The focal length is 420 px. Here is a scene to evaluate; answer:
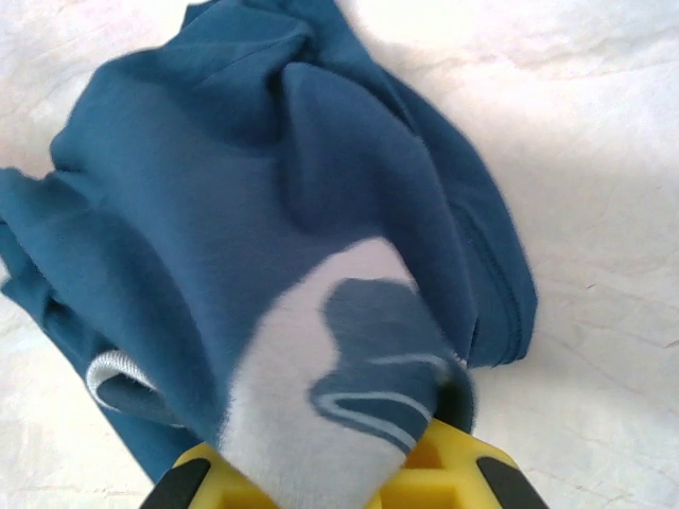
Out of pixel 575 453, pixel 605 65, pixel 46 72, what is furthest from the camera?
pixel 46 72

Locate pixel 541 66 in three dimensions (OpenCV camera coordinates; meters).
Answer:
(0.104, -0.096, 0.208)

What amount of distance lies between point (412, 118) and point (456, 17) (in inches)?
2.75

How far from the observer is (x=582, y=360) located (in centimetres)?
17.3

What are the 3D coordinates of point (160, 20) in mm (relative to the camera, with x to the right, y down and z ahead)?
(-145, -197, 346)

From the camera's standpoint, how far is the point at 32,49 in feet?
1.382

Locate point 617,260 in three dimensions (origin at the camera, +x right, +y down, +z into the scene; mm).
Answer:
(121, 2, 176)

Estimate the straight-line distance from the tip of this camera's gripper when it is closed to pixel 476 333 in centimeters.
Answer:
10.7

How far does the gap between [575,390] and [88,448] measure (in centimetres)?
28.5

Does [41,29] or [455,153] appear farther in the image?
[41,29]

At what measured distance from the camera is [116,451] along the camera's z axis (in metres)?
0.258

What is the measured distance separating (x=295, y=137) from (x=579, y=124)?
13.5 centimetres

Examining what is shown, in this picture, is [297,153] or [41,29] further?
[41,29]

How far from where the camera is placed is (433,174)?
192 mm

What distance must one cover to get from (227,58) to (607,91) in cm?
20.5

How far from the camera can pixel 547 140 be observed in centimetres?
19.8

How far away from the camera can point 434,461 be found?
0.067m

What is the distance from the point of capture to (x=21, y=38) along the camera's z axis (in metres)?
0.436

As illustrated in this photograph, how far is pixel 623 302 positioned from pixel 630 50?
11.9cm

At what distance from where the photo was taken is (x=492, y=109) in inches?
8.38

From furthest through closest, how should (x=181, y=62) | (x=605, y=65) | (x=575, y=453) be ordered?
(x=181, y=62) → (x=605, y=65) → (x=575, y=453)

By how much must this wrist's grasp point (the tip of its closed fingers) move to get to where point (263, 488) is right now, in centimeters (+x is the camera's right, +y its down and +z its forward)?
(-1.1, -0.3, -3.6)

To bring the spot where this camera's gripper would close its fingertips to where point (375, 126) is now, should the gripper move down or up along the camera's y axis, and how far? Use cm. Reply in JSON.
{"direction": "up", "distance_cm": 9.8}

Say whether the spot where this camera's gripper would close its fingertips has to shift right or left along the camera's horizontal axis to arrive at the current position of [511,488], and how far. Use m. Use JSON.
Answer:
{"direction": "right", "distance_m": 0.022}

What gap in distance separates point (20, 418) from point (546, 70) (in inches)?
15.95

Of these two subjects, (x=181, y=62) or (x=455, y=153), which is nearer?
(x=455, y=153)

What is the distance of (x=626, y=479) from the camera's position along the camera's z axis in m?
0.158
